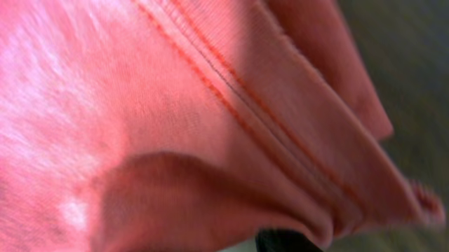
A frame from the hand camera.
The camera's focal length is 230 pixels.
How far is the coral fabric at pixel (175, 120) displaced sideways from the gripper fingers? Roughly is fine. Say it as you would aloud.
two centimetres to the left

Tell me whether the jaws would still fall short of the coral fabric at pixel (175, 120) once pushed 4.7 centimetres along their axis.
no

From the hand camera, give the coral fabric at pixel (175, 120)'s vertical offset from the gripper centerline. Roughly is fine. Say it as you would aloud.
three centimetres up

